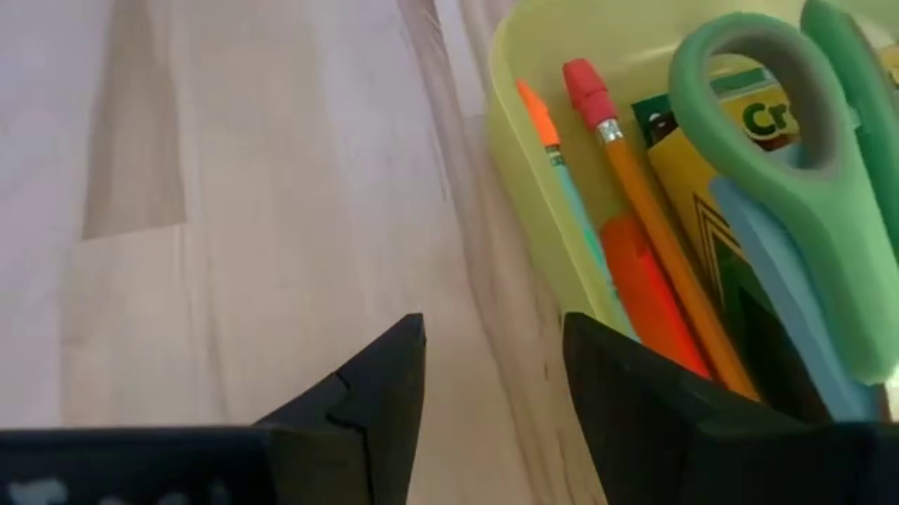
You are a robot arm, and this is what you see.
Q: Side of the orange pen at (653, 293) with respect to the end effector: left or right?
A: Horizontally, the orange pen at (653, 293) is offset from the gripper to the right.
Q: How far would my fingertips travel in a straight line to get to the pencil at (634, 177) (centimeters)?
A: The gap from the gripper tips to the pencil at (634, 177) is around 6.3 cm.
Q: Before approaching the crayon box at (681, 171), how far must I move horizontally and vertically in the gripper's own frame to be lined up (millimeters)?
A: The in-plane displacement from the gripper axis to the crayon box at (681, 171) amounts to 51 mm right and 33 mm up.
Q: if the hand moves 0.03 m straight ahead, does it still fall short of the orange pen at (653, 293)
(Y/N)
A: N.
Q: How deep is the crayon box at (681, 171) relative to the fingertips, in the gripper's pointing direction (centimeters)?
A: The gripper's remaining advance to be level with the crayon box at (681, 171) is 2.9 cm.
